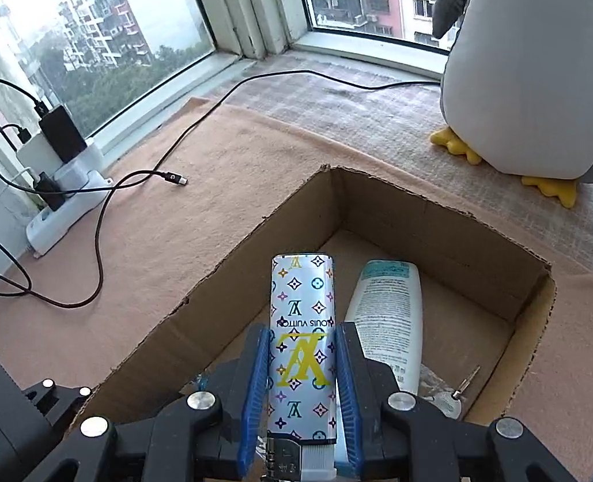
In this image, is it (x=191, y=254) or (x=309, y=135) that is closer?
(x=191, y=254)

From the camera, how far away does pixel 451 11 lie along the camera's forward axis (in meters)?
0.257

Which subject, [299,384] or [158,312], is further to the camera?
[158,312]

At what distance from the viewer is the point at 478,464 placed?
0.199 ft

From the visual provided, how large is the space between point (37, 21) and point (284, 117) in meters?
0.373

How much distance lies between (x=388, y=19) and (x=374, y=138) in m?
0.221

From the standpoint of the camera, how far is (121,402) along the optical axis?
18.7 centimetres

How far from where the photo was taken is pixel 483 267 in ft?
0.643

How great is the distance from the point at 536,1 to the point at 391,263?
0.223 m

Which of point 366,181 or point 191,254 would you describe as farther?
point 191,254

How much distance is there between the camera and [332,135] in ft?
1.194

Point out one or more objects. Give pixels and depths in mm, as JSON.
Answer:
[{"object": "white lighter", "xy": [302, 349], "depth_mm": 111}, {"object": "open cardboard box", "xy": [539, 302], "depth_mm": 162}]

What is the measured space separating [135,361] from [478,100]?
319 millimetres

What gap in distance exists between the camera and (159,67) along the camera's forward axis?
480 mm

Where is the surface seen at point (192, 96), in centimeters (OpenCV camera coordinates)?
(-15.6, -21.7, 48.8)

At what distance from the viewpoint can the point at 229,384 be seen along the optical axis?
0.088 m

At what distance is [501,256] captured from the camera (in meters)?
0.180

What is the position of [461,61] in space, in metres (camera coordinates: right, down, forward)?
(0.141, -0.154, 0.253)
